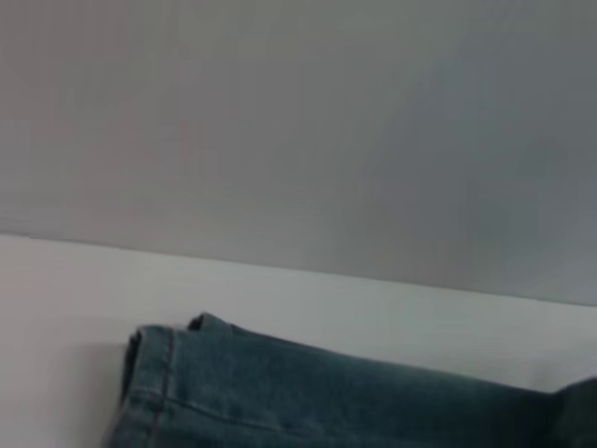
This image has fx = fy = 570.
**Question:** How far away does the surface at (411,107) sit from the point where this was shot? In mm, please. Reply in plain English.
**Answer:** 321 millimetres, roughly.

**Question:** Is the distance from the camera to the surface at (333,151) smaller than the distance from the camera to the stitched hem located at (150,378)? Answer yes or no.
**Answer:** No

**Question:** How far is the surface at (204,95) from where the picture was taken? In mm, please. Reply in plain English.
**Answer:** Depth: 291 millimetres.

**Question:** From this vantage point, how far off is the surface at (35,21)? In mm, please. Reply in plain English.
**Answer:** I'd say 252 millimetres.

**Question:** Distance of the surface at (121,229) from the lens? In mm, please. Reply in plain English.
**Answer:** 342 millimetres or so.

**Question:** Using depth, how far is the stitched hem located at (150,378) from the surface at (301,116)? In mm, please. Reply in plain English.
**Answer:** About 157 millimetres apart.

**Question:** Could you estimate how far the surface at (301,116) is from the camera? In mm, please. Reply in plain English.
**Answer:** I'd estimate 311 millimetres.

